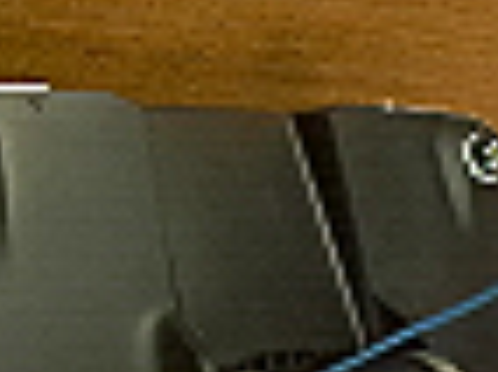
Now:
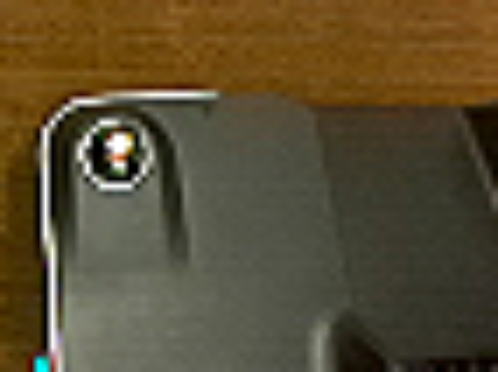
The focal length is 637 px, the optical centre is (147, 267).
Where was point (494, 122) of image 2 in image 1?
[315, 127]
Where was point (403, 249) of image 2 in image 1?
[228, 248]
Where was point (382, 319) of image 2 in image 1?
[205, 316]
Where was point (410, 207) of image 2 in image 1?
[237, 207]
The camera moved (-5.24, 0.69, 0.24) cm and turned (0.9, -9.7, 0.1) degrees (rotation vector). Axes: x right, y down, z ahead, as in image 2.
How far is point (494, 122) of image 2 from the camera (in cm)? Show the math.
In image 1: (315, 127)
Lens distortion: small
With the camera's turn undone = (315, 127) rotated by (-0.9, 9.7, -0.1) degrees = (436, 129)
Parallax in x = 436 - 494 = -58 px
Pixels from centre = 436 - 147 = 289 px
Depth = (focal length × move right - pixels from centre × move ahead) / parallax = (637 × (-5.24) - 289 × 0.24) / (-58) = (-3337.88 - 69.36) / (-58) = -3407.24 / (-58) = 58.7 cm
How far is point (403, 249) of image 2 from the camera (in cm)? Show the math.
In image 1: (228, 248)
Lens distortion: small
With the camera's turn undone = (228, 248) rotated by (-0.9, 9.7, -0.1) degrees = (341, 257)
Parallax in x = 341 - 403 = -62 px
Pixels from centre = 341 - 147 = 194 px
Depth = (focal length × move right - pixels from centre × move ahead) / parallax = (637 × (-5.24) - 194 × 0.24) / (-62) = (-3337.88 - 46.56) / (-62) = -3384.44 / (-62) = 54.6 cm
